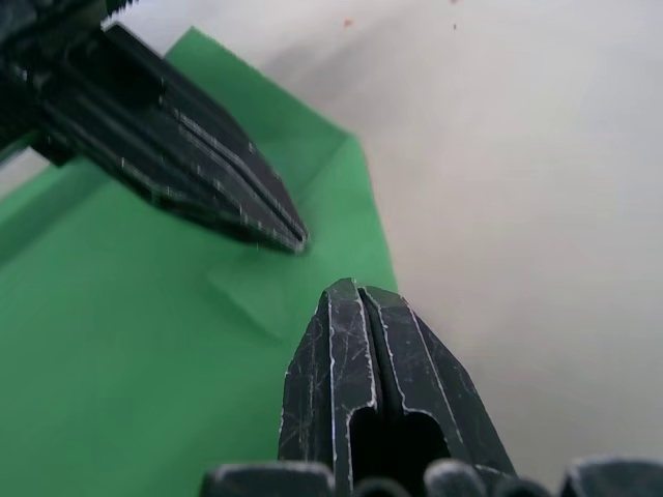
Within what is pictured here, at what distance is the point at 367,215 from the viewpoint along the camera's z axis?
13.3 cm

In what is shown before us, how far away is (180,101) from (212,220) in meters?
0.036

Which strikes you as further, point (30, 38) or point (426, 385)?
point (30, 38)

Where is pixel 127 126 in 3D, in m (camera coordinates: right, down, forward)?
(-0.054, -0.032, 0.106)

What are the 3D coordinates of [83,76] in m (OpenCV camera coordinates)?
(-0.067, -0.046, 0.107)

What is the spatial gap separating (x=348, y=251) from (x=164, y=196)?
0.181 ft

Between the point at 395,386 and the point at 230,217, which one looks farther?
the point at 230,217

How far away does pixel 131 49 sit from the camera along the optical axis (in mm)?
115

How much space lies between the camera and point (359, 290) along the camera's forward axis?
8.7cm

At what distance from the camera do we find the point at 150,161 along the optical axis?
106 mm

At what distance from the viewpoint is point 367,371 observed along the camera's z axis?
62 millimetres

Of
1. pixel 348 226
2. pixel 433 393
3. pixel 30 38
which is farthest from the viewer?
pixel 348 226

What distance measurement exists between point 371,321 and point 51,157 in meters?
0.100

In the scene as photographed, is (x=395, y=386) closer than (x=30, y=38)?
Yes

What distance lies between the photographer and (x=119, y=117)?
4.16 inches

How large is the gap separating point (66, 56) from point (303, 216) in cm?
7.9

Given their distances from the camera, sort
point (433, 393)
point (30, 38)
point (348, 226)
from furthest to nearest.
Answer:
1. point (348, 226)
2. point (30, 38)
3. point (433, 393)

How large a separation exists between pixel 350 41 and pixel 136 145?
0.415 feet

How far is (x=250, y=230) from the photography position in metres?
0.113

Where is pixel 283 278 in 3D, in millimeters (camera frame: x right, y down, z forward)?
(-15, 9, 119)

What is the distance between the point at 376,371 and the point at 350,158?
98 mm

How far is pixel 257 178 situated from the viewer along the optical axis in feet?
0.379

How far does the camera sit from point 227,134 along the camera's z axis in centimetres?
11.6
